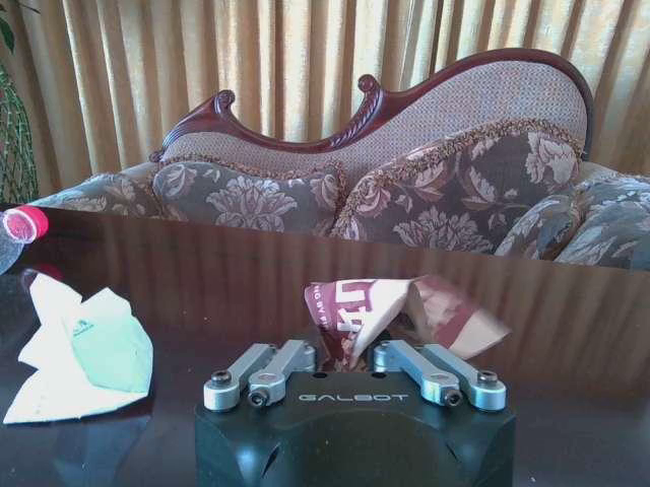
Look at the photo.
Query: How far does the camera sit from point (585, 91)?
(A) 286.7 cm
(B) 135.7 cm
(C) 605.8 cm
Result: B
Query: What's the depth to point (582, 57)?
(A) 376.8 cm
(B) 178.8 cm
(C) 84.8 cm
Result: B
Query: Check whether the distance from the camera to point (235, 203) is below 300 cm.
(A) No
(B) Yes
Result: B
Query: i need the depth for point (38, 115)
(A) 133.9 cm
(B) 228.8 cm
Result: B
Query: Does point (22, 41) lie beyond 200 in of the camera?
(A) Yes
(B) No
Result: B
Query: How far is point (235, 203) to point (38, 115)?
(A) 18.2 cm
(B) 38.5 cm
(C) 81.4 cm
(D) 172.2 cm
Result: D
